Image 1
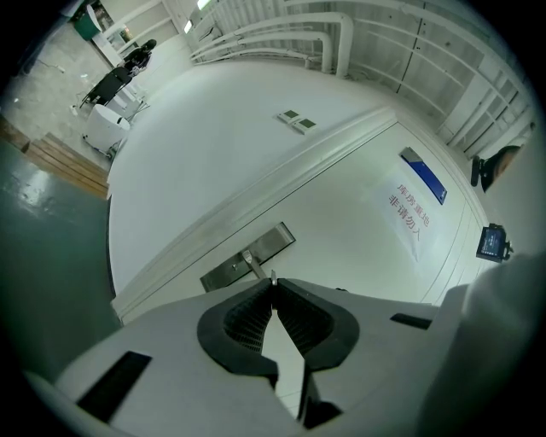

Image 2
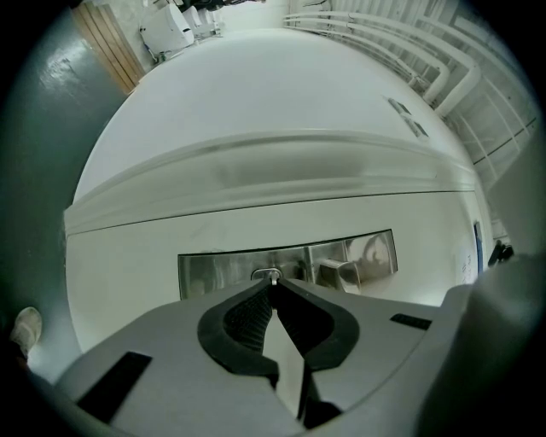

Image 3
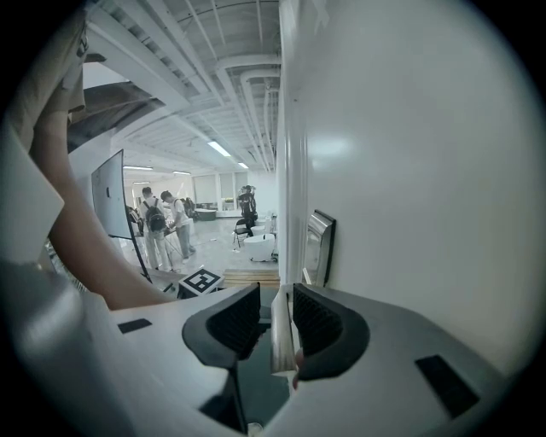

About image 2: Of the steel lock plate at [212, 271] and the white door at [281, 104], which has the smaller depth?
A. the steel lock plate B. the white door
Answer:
A. the steel lock plate
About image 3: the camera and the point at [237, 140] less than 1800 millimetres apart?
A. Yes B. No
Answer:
B. No
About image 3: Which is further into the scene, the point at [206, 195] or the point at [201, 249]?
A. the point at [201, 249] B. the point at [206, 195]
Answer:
B. the point at [206, 195]
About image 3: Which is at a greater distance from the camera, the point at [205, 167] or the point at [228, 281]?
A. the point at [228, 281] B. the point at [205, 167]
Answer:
B. the point at [205, 167]
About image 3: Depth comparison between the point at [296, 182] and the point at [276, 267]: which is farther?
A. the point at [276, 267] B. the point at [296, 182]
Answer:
A. the point at [276, 267]
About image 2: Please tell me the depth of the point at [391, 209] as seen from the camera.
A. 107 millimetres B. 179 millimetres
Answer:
B. 179 millimetres
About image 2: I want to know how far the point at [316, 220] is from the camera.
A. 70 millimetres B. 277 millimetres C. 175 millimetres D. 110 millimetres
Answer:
C. 175 millimetres
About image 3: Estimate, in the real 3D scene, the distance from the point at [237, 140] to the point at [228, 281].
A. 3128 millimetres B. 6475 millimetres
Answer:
A. 3128 millimetres
